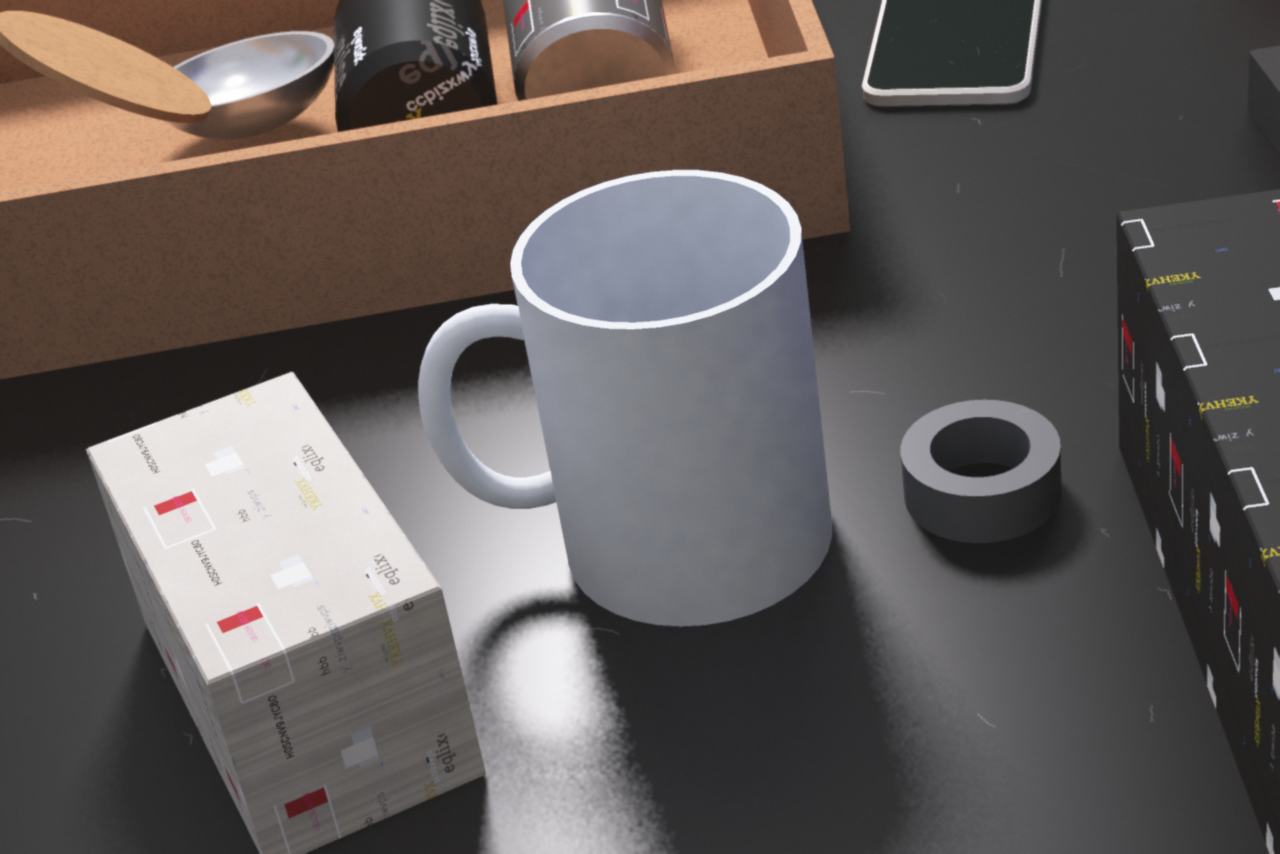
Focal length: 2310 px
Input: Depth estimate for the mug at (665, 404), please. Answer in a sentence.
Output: From where the picture was taken, the mug at (665, 404) is about 66.8 centimetres away.
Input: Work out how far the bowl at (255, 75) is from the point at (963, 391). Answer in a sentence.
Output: The point at (963, 391) lies at a distance from the bowl at (255, 75) of about 38.4 centimetres.
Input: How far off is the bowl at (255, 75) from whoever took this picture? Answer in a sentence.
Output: In camera coordinates, the bowl at (255, 75) has a depth of 101.7 centimetres.
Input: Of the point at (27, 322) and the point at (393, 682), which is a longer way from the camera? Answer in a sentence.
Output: When the point at (27, 322) and the point at (393, 682) are compared by camera distance, the farther is the point at (27, 322).
